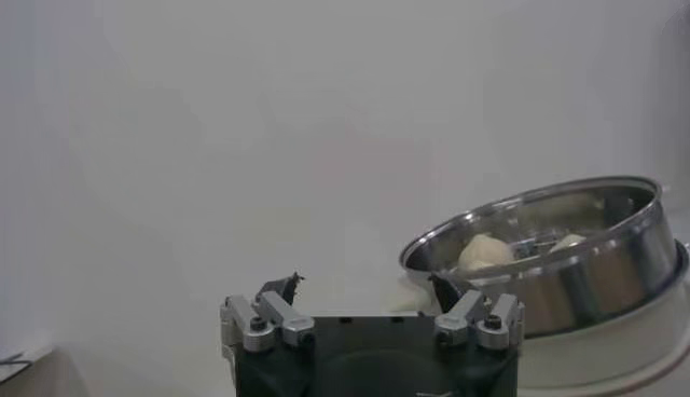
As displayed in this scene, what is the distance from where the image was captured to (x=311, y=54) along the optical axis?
687 mm

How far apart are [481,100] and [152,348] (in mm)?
823

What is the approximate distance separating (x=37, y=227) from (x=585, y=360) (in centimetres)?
87.0

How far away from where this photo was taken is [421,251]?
511mm

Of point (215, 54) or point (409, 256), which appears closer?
point (409, 256)

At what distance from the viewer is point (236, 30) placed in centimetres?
67.2

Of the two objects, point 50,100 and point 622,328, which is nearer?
point 622,328

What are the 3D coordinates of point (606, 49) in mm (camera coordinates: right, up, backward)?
(552, 320, -746)

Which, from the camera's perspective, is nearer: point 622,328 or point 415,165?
point 622,328

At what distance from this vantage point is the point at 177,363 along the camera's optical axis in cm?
69.9

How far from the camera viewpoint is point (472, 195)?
724mm

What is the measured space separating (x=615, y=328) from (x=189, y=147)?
2.247ft

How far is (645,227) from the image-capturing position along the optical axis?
313 millimetres

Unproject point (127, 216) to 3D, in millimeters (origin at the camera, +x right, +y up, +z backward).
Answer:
(-419, -31, -672)

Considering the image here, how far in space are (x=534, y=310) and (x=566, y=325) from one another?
0.03 m

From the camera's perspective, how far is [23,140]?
0.64 m

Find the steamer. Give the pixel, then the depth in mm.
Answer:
[582,270], 310 mm

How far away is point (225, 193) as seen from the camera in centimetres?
68.7
